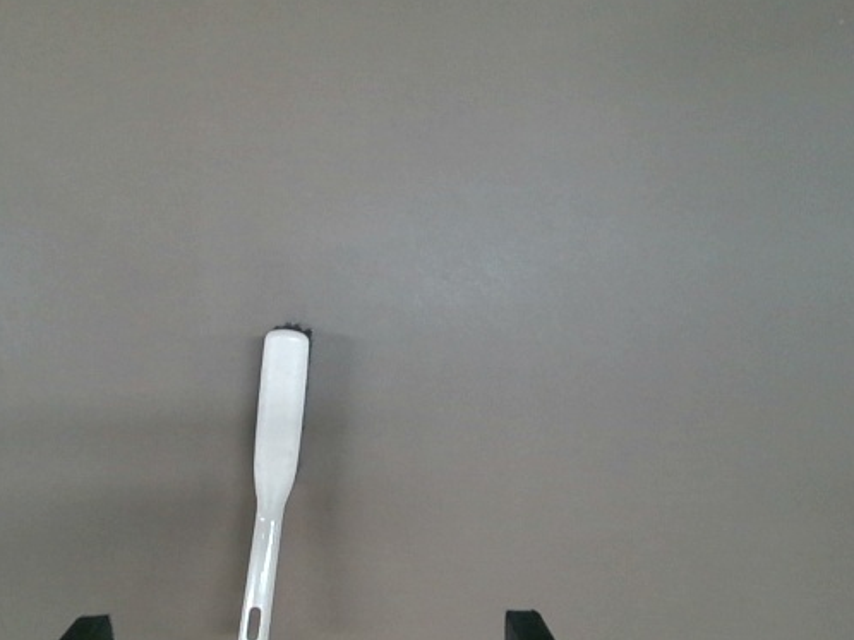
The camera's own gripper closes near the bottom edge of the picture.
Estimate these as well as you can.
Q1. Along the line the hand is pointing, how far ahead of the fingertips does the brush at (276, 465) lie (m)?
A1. 0.406

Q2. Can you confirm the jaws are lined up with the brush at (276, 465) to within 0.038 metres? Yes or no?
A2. no

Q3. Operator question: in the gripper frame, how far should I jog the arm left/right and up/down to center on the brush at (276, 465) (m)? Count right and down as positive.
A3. -0.052, 0.060

